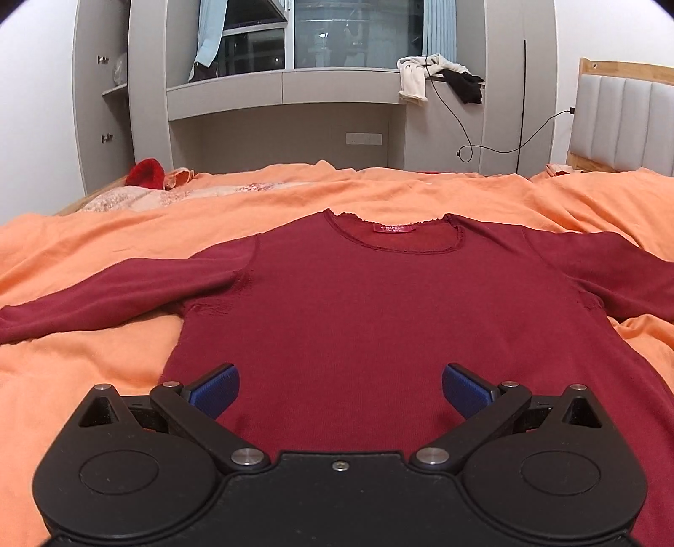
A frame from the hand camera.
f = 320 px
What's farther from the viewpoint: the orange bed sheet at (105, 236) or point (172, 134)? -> Point (172, 134).
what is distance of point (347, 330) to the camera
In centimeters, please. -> 24.4 cm.
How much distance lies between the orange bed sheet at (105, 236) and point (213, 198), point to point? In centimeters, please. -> 21.5 cm.
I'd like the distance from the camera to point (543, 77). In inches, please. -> 53.9 in.
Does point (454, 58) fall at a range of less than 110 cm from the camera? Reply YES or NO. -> NO.
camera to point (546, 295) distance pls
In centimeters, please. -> 28.3 cm.
